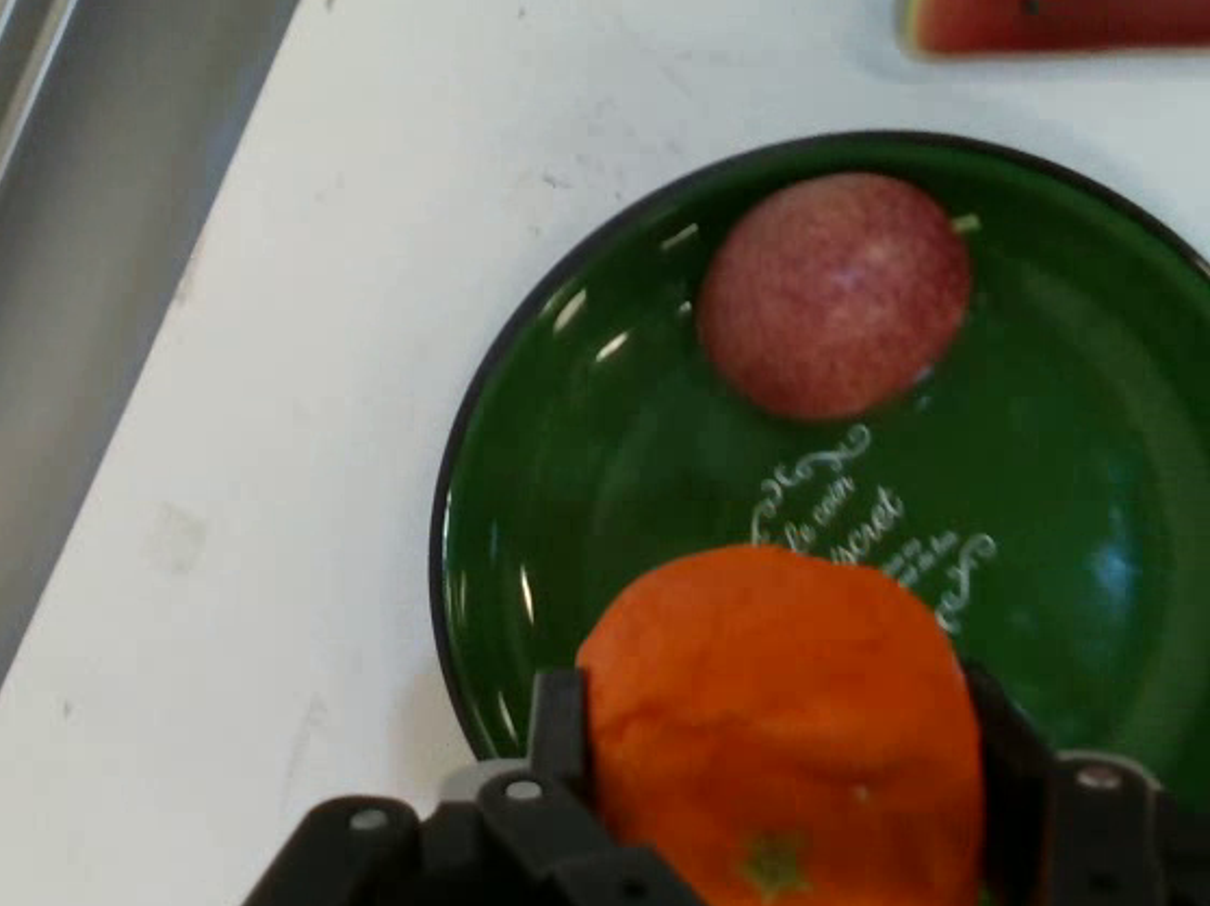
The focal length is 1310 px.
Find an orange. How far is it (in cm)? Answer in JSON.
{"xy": [783, 740], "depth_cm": 15.0}
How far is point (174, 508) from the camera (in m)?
0.430
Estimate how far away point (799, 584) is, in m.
0.174
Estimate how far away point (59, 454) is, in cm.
50.6
